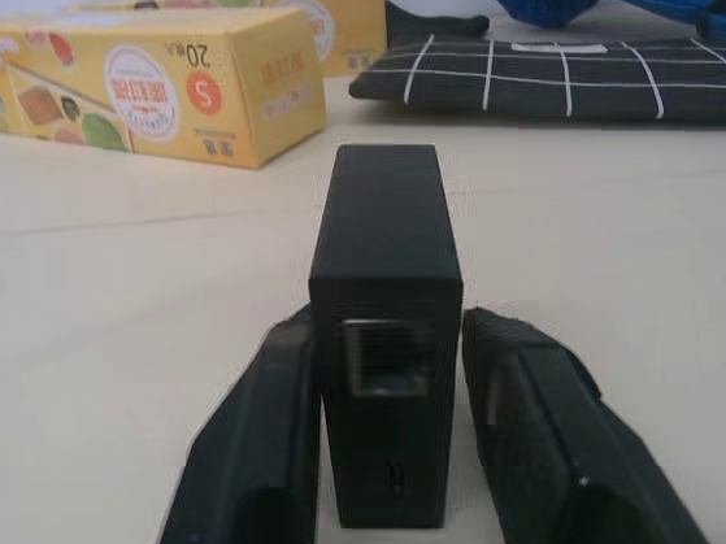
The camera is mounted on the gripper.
**Question:** Depth reading at the small black box at pixel (x=387, y=344)?
A: 123 millimetres B: 307 millimetres C: 194 millimetres D: 78 millimetres
**Answer:** D

**Question:** Is the point at (x=720, y=130) or the point at (x=435, y=178) the nearer one?
A: the point at (x=720, y=130) B: the point at (x=435, y=178)
**Answer:** B

**Question:** checking depth order, the point at (x=344, y=159) or the point at (x=708, y=105) nearer the camera?
A: the point at (x=708, y=105) B: the point at (x=344, y=159)
**Answer:** B

**Question:** Estimate the distance from the camera to the point at (x=721, y=105).
A: 240 millimetres B: 441 millimetres C: 72 millimetres D: 131 millimetres
**Answer:** A

**Question:** From the camera, how far is the point at (x=152, y=313)?
A: 91 millimetres B: 156 millimetres
**Answer:** B

**Question:** Would you say the point at (x=352, y=256) sits under 48 millimetres away from the camera?
A: No B: Yes
**Answer:** A

**Question:** Can you measure the point at (x=152, y=313) to the small black box at pixel (x=387, y=344)?
A: 104 millimetres B: 55 millimetres
**Answer:** A

